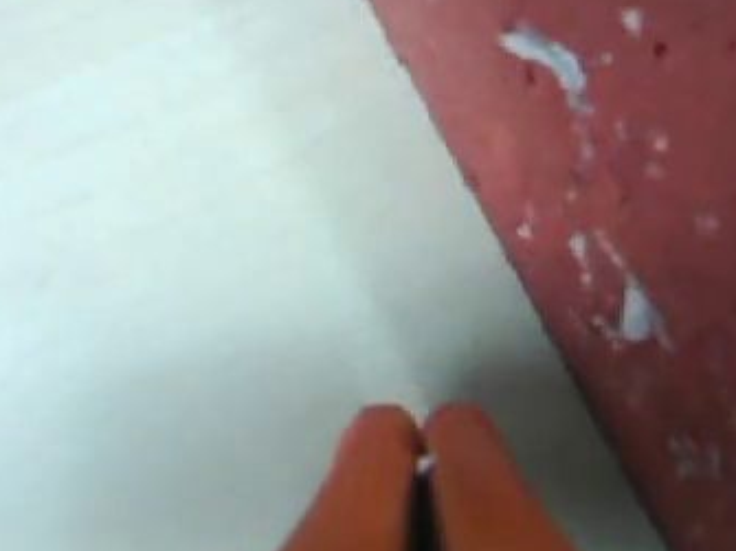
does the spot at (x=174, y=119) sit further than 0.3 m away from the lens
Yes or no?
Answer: no
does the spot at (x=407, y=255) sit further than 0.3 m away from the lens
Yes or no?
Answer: no
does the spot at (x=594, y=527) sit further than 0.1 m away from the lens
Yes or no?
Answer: yes
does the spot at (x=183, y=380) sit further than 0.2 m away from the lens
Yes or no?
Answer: no
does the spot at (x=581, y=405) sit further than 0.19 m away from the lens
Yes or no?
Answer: no
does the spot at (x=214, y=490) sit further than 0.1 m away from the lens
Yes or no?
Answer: yes
